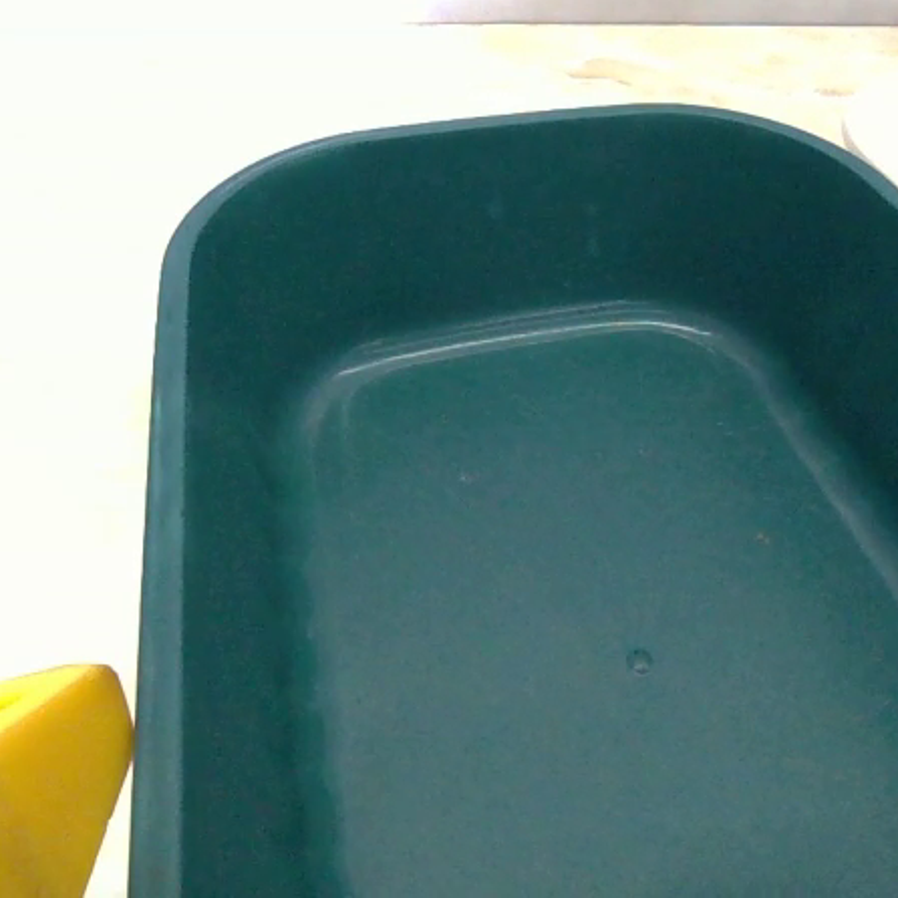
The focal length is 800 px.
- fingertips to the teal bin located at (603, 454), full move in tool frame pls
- 0.8 inches right, 1.1 inches down and 4.5 inches forward.
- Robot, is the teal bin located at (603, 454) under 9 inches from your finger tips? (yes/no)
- Yes.
